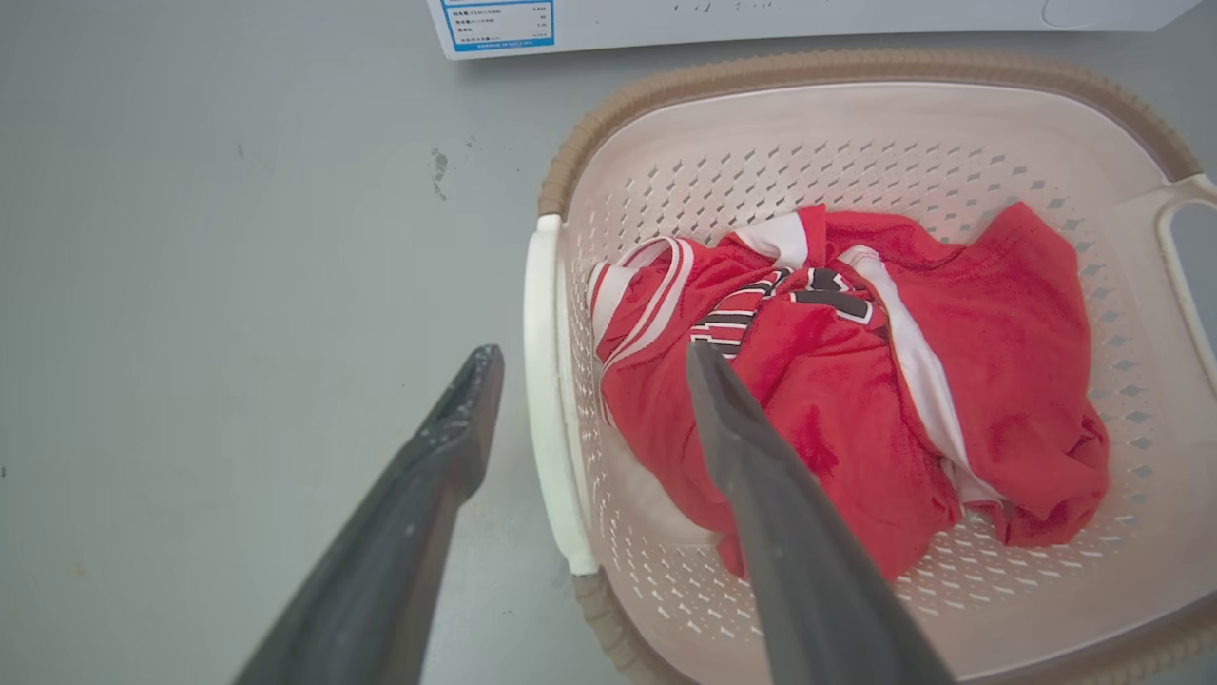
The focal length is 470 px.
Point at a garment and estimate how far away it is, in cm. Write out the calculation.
Position in the image: (856, 380)
Opposite edges: (620, 433), (1090, 353)
Apparent size = √((1090 − 620)² + (433 − 353)²) = 477 px
Actual size ≈ 25.9 cm
Depth = focal length × actual size / apparent size = 470 × 25.9 / 477 = 25.5 cm
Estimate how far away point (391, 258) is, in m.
0.344
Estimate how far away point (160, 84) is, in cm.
37.4
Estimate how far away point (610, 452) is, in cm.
27.6
